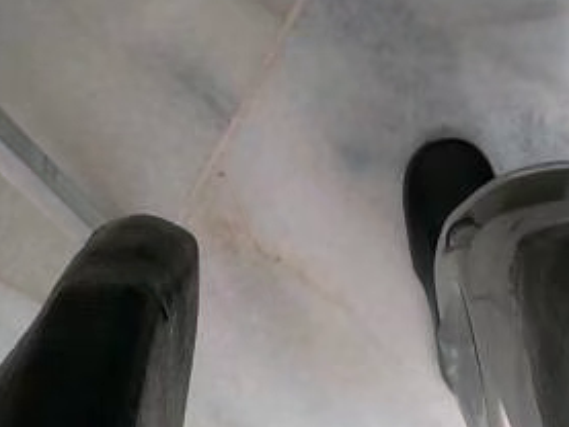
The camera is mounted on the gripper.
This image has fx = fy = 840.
Query: How far do you reckon the surface at (370,294) is from the surface at (282,417)? (Unit: inches)
Result: 4.6
Query: How far do you reckon the surface at (378,415) is from the surface at (74,99)? (Unit: inches)
Result: 13.0
Query: How far do you reckon the surface at (543,64) is from the surface at (270,399)? (Unit: inches)
Result: 12.6
Query: Quick one: the surface at (105,253) or the surface at (282,417), which is farther out from the camera?
Result: surface at (282,417)
Query: i need the depth for the surface at (543,64)
(Unit: inches)
Result: 23.2
Query: Tell me the distance from the camera to the surface at (270,399). (Unit: inches)
Result: 25.2
Query: Where along the depth axis is the surface at (378,415), counting from the camera? (Unit: inches)
Result: 24.9
